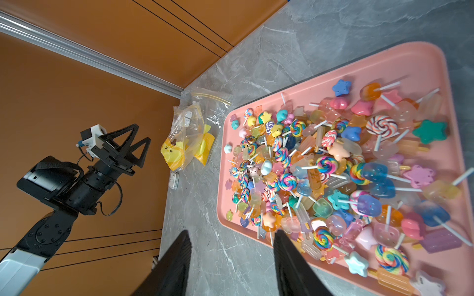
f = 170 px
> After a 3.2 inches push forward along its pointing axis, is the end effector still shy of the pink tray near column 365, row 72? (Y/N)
Y
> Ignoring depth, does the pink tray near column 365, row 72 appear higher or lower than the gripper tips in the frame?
Higher
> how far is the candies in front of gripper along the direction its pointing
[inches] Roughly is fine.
Approximately 5 inches
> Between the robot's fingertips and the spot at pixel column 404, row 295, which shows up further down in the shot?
The spot at pixel column 404, row 295
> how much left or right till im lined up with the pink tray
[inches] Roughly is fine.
7 inches right
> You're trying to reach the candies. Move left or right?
Right
